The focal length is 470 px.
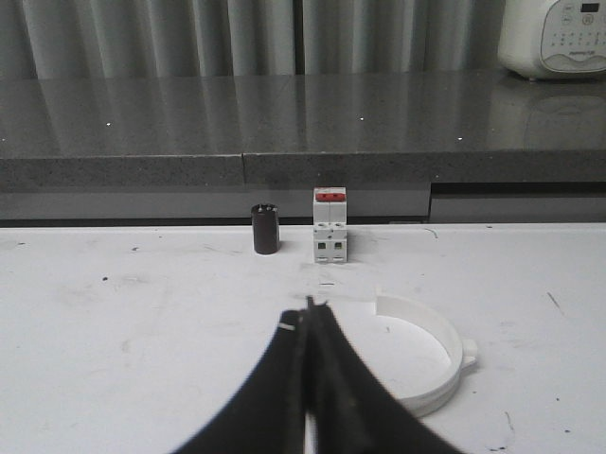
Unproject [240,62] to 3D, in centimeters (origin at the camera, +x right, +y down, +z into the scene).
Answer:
(-14.6, -37.3, 113.7)

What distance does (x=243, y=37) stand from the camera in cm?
111.5

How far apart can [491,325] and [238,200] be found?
331 mm

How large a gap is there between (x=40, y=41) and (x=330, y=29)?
2.309ft

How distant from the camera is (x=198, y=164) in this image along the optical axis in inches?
22.11

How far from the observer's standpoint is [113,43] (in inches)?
44.93

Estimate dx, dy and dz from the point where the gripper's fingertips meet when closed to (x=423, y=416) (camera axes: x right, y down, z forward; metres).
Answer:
(0.082, 0.106, 0.207)

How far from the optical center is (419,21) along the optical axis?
1092 millimetres

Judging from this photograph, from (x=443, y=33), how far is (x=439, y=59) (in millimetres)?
58

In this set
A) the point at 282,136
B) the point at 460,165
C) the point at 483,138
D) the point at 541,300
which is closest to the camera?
the point at 541,300

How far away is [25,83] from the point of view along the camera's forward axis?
1098 mm

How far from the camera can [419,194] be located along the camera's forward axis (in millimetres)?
580

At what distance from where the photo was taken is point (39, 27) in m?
1.128

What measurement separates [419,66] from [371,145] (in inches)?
26.22

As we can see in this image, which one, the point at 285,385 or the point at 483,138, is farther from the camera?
the point at 483,138

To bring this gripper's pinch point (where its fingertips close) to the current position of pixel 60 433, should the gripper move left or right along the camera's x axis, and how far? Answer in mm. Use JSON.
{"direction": "left", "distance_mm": 166}

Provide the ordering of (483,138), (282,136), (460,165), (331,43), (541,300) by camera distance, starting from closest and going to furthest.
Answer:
(541,300), (460,165), (483,138), (282,136), (331,43)

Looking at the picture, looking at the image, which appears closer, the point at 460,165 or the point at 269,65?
the point at 460,165

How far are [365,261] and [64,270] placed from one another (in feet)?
1.082

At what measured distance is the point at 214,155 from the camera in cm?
55.8

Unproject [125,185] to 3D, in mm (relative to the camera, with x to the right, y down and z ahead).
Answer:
(-219, -38, 588)

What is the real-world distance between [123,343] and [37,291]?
0.472 feet

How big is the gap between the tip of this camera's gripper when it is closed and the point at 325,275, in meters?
0.373

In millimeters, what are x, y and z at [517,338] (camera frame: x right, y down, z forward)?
(181, 102, 391)

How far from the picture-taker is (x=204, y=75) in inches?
45.24

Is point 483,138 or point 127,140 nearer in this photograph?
point 483,138

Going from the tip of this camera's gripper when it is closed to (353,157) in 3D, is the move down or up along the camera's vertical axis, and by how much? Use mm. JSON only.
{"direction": "up", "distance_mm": 101}
